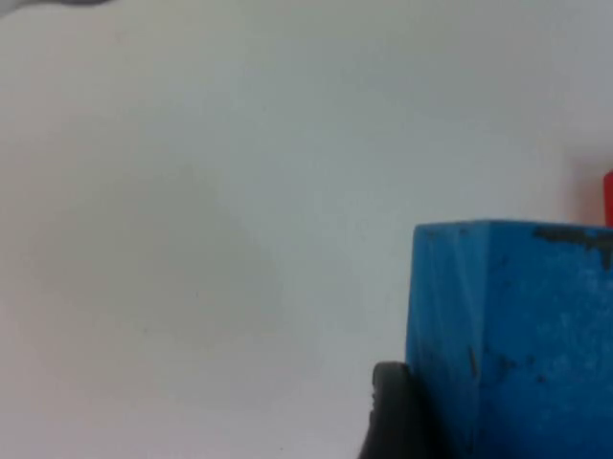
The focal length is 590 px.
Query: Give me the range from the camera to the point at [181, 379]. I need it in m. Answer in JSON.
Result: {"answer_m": 0.304}
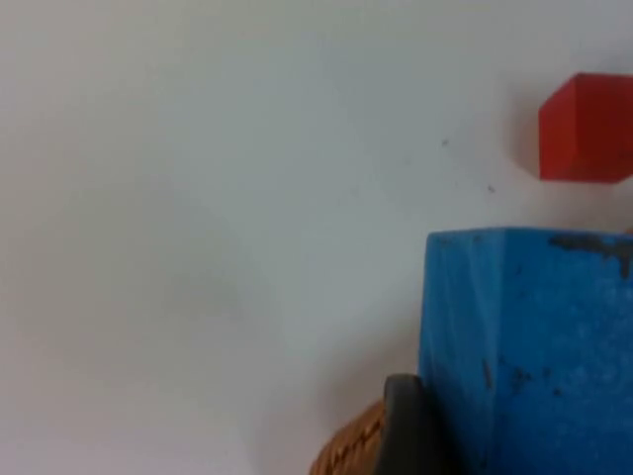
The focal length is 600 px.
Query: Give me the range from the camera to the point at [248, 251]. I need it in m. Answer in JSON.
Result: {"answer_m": 0.352}
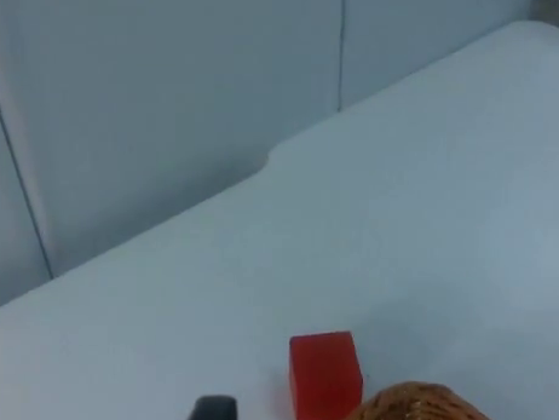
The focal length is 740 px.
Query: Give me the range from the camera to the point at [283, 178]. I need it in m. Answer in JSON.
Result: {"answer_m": 0.823}
